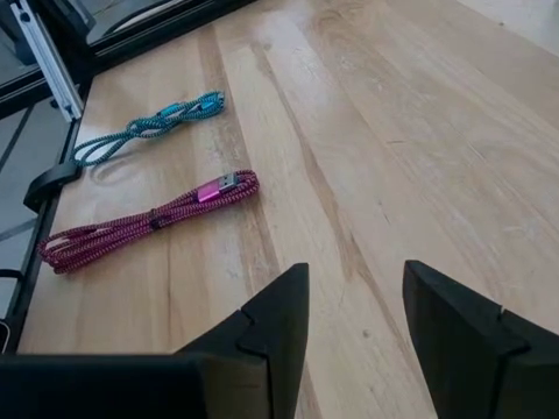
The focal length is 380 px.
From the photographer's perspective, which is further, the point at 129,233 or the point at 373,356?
the point at 129,233

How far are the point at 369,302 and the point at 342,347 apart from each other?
27 millimetres

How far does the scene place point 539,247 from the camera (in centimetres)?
17.2

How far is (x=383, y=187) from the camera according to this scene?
233 mm

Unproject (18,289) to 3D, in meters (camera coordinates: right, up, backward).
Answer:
(-0.197, -0.061, -0.304)

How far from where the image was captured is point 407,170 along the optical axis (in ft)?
0.772

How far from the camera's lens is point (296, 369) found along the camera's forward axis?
81 millimetres

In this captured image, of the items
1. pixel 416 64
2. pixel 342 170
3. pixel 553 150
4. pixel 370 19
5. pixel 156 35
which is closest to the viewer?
pixel 553 150

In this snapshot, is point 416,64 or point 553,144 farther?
point 416,64

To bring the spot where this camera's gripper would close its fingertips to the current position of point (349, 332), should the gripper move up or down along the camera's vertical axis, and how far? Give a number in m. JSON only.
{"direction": "down", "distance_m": 0.042}

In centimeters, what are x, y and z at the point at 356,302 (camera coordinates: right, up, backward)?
(4.0, -4.8, -19.2)

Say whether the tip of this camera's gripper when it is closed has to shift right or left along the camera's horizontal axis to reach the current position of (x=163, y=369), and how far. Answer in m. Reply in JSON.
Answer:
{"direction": "left", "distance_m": 0.032}

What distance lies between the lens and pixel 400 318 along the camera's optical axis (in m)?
0.178

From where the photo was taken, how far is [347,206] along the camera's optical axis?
0.235 metres

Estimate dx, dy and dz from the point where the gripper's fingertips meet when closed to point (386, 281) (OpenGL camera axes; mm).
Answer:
(34, -18, -86)

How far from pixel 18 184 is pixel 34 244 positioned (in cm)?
228.4

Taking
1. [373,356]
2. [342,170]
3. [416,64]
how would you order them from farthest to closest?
[416,64] > [342,170] > [373,356]

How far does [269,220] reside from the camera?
0.828 ft

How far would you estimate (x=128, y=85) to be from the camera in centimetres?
49.4

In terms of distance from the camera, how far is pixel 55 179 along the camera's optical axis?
38.3cm

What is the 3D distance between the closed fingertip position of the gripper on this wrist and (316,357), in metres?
0.092

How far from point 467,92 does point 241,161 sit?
0.584 feet

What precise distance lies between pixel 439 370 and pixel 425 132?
205 mm

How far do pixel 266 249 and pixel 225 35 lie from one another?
0.357m

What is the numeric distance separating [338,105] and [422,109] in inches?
2.75

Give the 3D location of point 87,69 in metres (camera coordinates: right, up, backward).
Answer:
(-0.263, 0.194, -0.549)

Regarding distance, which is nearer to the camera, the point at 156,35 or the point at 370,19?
the point at 370,19
